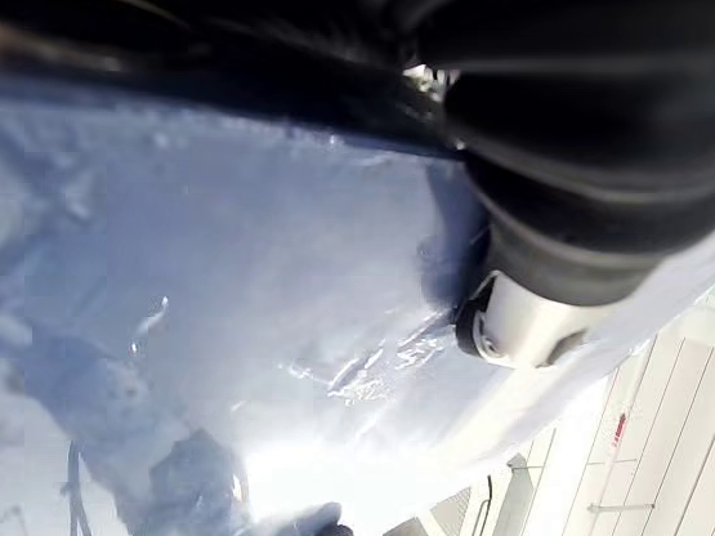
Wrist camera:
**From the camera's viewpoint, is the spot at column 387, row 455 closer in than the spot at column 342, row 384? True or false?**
false

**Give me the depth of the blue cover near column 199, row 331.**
It's about 6.8 centimeters away.

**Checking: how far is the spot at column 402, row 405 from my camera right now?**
That's 11.7 centimeters.

